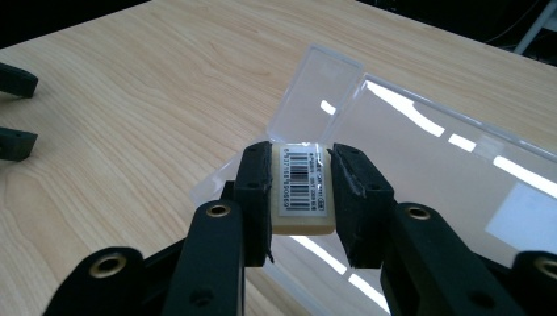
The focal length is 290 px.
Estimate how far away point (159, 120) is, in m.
0.251
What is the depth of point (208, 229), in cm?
6.5
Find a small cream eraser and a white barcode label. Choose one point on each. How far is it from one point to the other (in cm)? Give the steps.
Small cream eraser: at (302, 202), depth ~ 9.4 cm
White barcode label: at (302, 174), depth ~ 10.1 cm
Offset in the image plane ~ 0.9 cm
Depth offset = 10.1 - 9.4 = 0.7 cm
Distance = sqrt(offset in the image plane**2 + depth offset**2) = sqrt(0.9**2 + 0.7**2) = 1.1 cm
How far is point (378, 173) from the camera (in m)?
0.083
